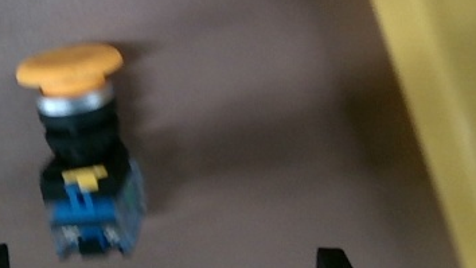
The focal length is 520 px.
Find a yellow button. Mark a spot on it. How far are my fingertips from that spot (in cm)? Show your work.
Where the fingertips would meet: at (169, 260), depth: about 16.4 cm
Yellow button: at (67, 72), depth: about 18.1 cm
Ahead = object depth - fingertip depth = 18.1 - 16.4 = 1.7 cm
Right of the fingertips: about -3.7 cm
Down from the fingertips: about -5.9 cm
Total distance = sqrt(ahead^2 + right^2 + down^2) = sqrt(1.7^2 + (-3.7)^2 + (-5.9)^2) = 7.2 cm
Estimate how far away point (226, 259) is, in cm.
23.4
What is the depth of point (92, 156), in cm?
19.3
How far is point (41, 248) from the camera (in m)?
0.240
